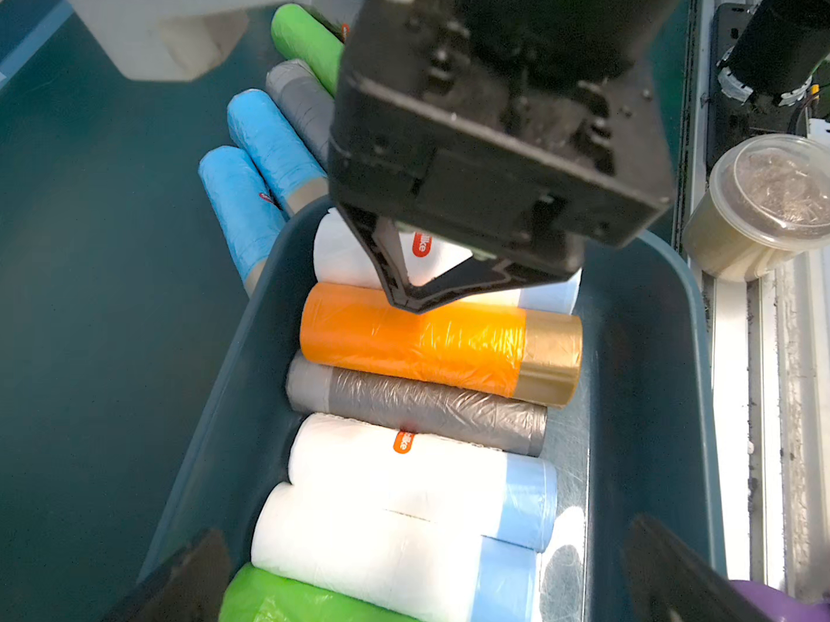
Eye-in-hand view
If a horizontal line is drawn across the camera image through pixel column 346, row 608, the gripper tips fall above it.
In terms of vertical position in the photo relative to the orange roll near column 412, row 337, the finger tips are further down.
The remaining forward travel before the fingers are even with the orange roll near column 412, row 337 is 11.4 cm.
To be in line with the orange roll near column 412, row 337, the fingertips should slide 0.3 cm left.
